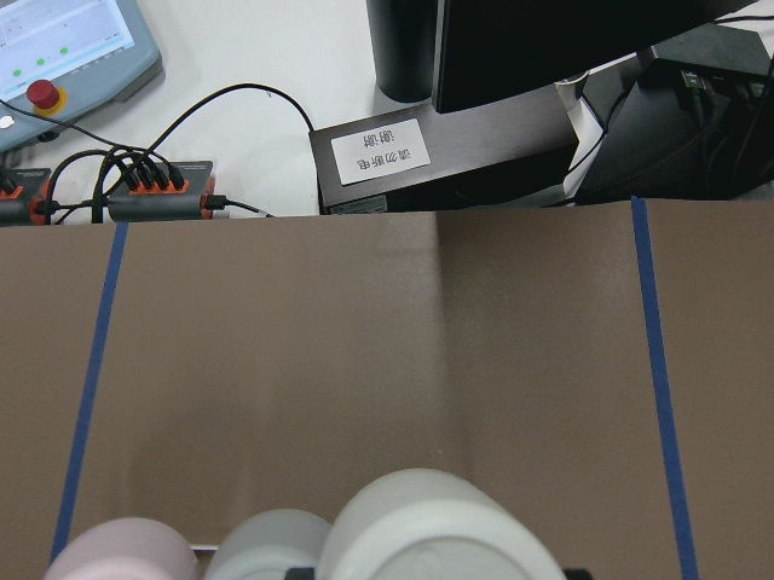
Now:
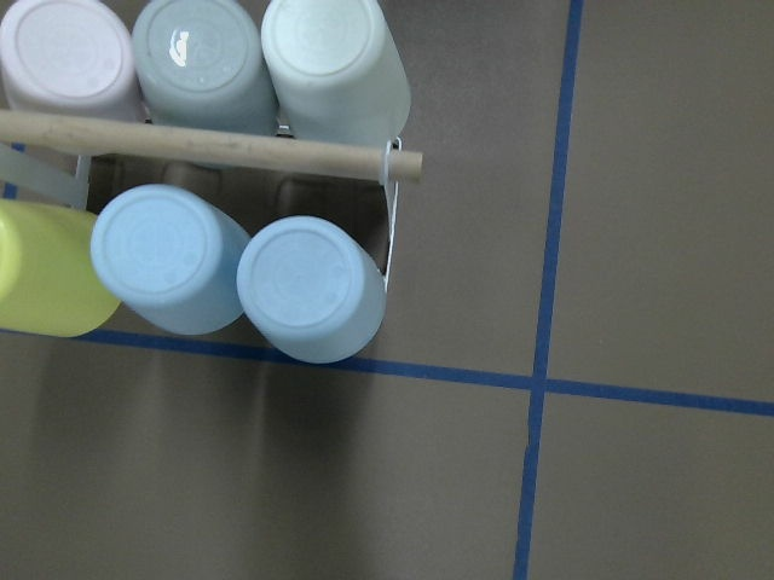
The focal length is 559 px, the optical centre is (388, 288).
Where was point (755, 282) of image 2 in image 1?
out of view
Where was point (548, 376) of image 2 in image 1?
out of view
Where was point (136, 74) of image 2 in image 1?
out of view
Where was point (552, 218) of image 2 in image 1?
out of view
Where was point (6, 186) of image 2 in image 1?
out of view
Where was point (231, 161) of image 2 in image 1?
out of view
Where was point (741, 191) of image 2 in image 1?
out of view
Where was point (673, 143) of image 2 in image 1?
out of view
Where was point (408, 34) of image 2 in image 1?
[477, 410]
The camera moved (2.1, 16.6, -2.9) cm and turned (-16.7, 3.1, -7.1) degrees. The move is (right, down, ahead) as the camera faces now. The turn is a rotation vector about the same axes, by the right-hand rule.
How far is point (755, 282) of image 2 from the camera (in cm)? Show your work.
Same point in image 1: out of view, so can't triangulate
Depth ~ 40.5 cm
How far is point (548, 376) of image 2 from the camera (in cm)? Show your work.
Same point in image 1: out of view, so can't triangulate
Depth ~ 40.0 cm
